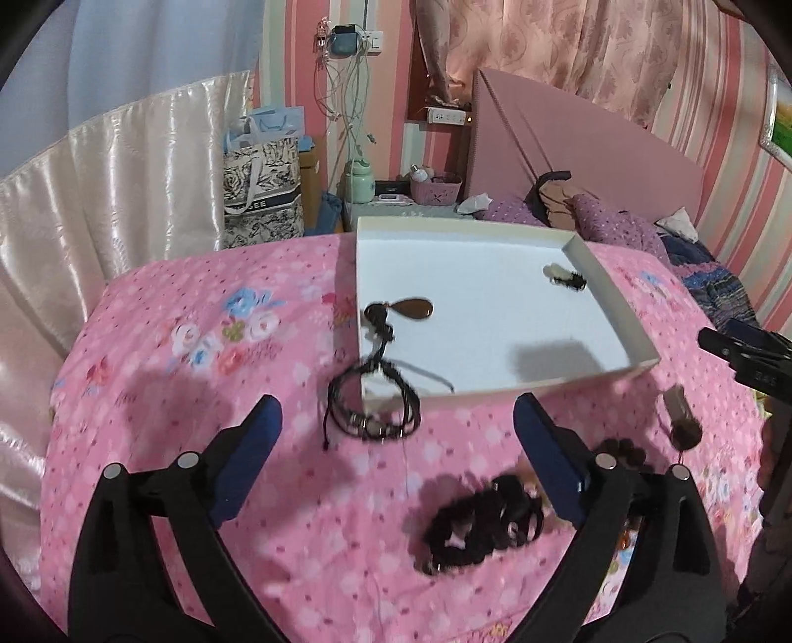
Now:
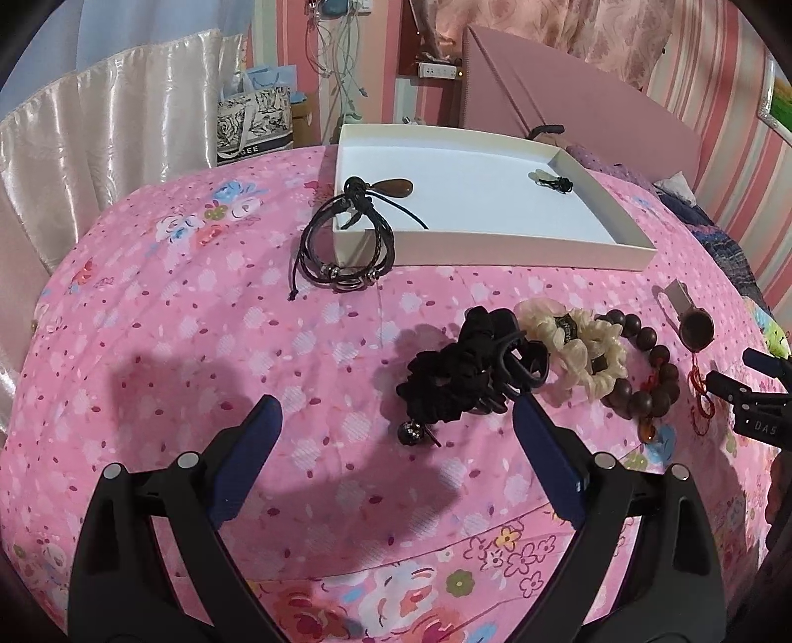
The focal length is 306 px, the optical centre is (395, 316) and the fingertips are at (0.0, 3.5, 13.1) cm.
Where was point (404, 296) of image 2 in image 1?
[426, 445]
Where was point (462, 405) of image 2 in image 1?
[473, 558]
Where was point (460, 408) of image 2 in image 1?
[471, 559]
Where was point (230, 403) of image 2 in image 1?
[282, 547]
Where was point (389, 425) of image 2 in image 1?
[415, 561]
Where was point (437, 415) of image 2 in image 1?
[454, 561]
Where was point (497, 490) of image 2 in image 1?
[495, 599]
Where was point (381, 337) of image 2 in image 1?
[407, 487]
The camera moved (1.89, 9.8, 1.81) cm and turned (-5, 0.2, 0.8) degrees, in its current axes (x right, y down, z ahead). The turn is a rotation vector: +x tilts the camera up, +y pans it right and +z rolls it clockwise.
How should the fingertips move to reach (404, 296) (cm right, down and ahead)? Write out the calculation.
In image 1: (426, 445)
Lens distortion: too large to triangulate
Depth by eye: about 22.1 cm
Right of the camera = (x - centre x) * depth / focal length = (404 - 395) * 22.1 / 306 = 0.7 cm
Down from the camera = (y - centre y) * depth / focal length = (296 - 316) * 22.1 / 306 = -1.4 cm
Offset = (right, down, depth) - fingertips = (0.7, -1.4, 22.1) - (0.0, 3.5, 13.1) = (0.7, -4.9, 9.0) cm
Between the fingers? no
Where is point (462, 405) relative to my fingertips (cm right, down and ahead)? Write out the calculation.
In image 1: (473, 558)
Lens distortion: too large to triangulate
Depth by eye: about 14.0 cm
Right of the camera: about 3.2 cm
Down from the camera: about 4.3 cm
Offset = (right, down, depth) - fingertips = (3.2, 4.3, 14.0) - (0.0, 3.5, 13.1) = (3.2, 0.8, 0.9) cm
Between the fingers? maybe
